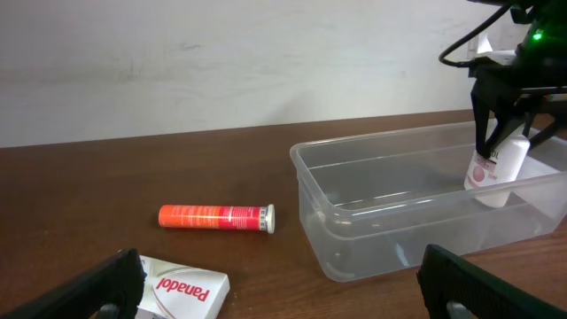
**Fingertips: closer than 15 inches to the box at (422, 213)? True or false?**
True

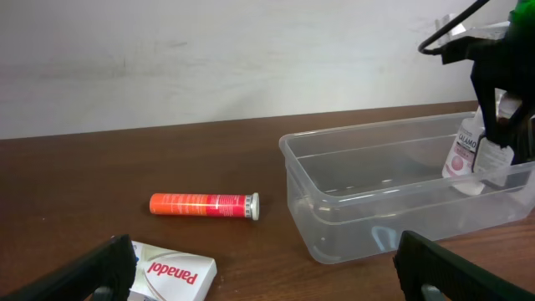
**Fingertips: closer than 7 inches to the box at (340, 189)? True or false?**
False

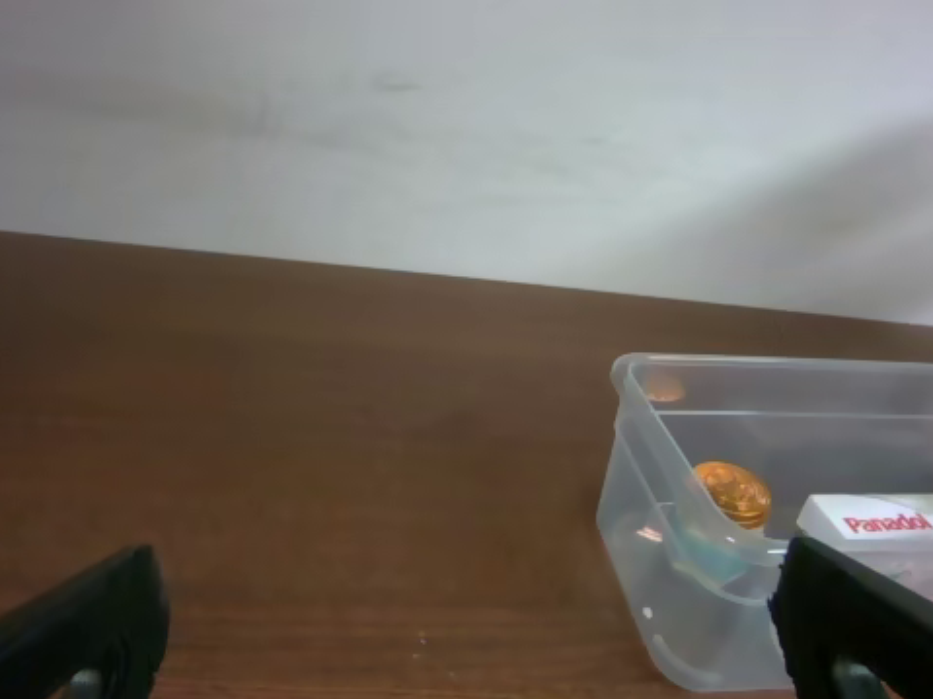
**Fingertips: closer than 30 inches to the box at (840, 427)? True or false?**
True

